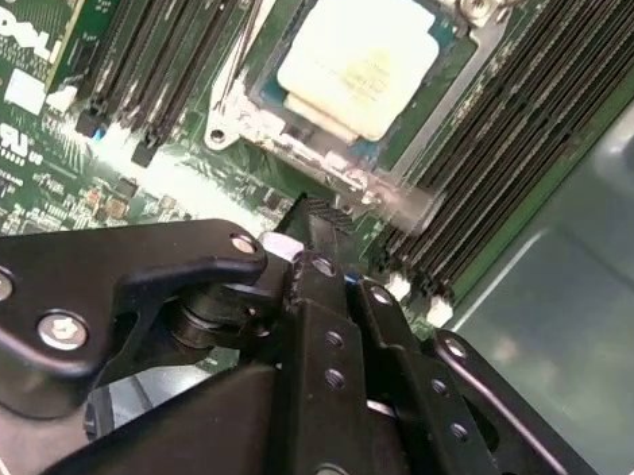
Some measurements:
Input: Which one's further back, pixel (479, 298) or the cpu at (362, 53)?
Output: pixel (479, 298)
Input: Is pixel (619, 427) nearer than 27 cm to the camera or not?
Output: yes
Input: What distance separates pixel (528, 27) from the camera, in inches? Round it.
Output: 7
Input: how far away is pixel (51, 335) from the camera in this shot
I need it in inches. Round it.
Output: 3
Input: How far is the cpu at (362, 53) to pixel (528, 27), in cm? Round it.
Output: 6
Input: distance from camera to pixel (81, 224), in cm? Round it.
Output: 21
